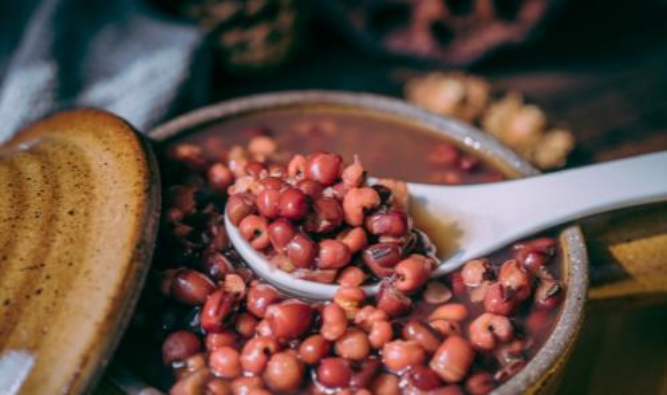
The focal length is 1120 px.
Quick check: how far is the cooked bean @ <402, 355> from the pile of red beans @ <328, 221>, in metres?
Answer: 0.033 metres
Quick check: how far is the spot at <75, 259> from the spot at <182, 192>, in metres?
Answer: 0.041 metres
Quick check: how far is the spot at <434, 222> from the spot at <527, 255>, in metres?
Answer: 0.024 metres
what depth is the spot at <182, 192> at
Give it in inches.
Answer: 10.4 inches
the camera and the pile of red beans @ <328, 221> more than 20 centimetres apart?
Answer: yes
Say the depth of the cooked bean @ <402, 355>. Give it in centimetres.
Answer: 23.5 centimetres
